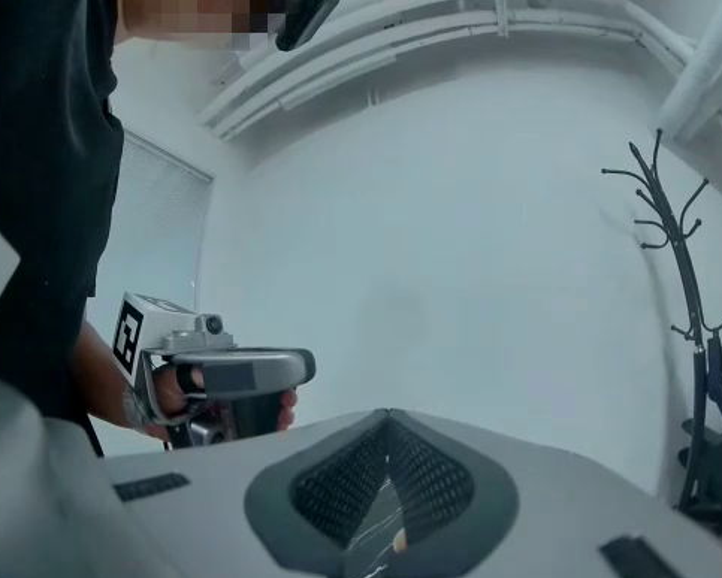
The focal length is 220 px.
As far as I can tell, pixel (383, 229) is 1.083 m from the camera.
Along the camera's viewing axis, pixel (580, 336) is 0.633 m out.
Measured in 3D, the distance from pixel (455, 217) to pixel (393, 289) is 0.431 m.
The scene depth at pixel (401, 286) is 0.996 m.
From the camera's viewpoint, the closer of pixel (455, 217) and pixel (278, 139) is pixel (455, 217).
Looking through the camera, pixel (393, 289) is about 1.009 m away.
The real-world distance between pixel (278, 139) and pixel (383, 229) is approximately 1.330 m.
The camera sees pixel (417, 348) at a depth of 0.916 m.
